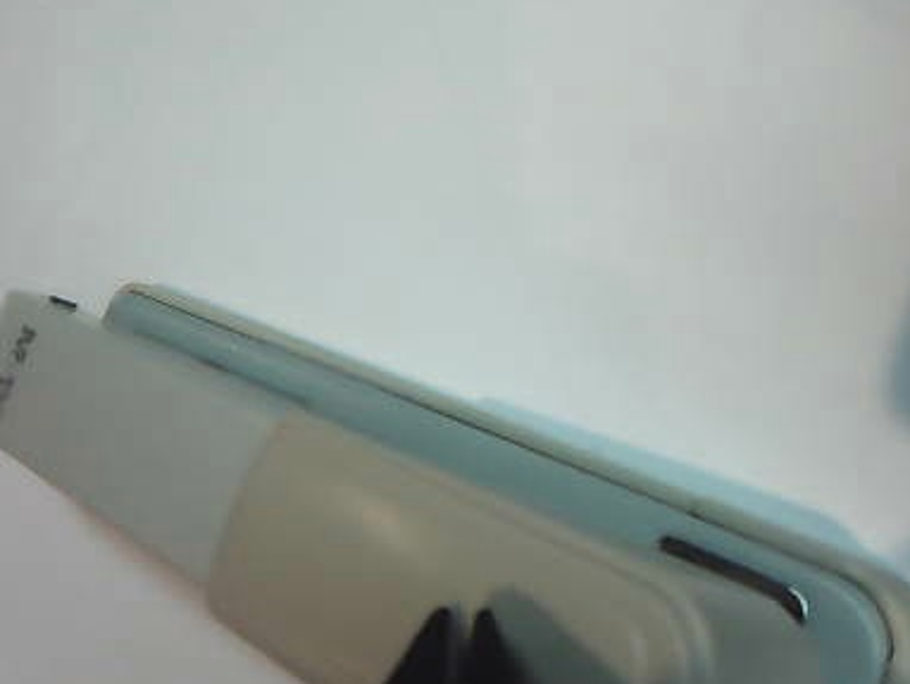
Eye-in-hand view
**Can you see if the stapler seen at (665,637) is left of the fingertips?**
No

